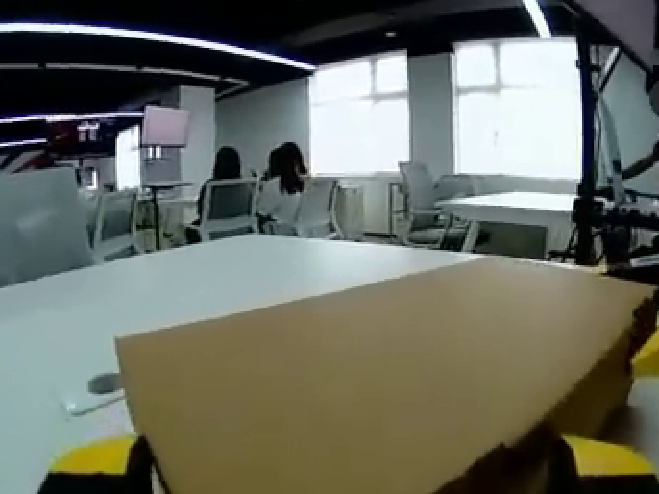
[INFO] lens-to-point (269, 97) distance (cm): 589.4
[INFO] real distance point (517, 383) to point (150, 435) (cm): 11.8
[INFO] point (348, 74) depth (from camera) (cm): 549.0
[INFO] point-to-point distance point (442, 304)–point (387, 271) (cm): 46.9
[INFO] point (364, 24) z distance from camera (cm): 417.5
